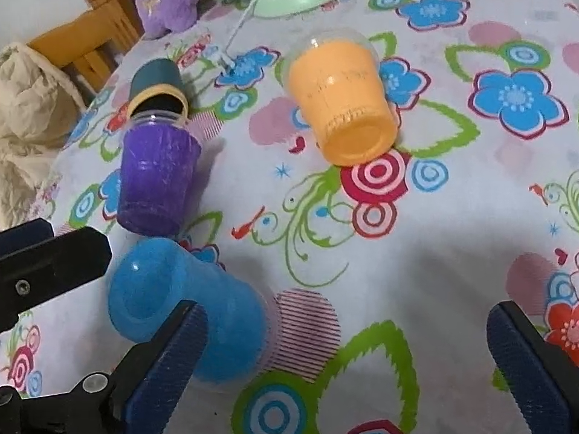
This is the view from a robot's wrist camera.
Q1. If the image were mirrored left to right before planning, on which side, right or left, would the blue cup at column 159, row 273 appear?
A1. right

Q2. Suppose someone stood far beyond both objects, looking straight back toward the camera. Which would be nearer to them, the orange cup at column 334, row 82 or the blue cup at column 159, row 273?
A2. the orange cup

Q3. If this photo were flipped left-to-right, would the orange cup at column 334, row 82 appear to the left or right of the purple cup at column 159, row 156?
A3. left

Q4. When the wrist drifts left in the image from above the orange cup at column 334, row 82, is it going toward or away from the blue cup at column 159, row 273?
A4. toward

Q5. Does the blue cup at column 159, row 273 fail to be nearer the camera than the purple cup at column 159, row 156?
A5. no

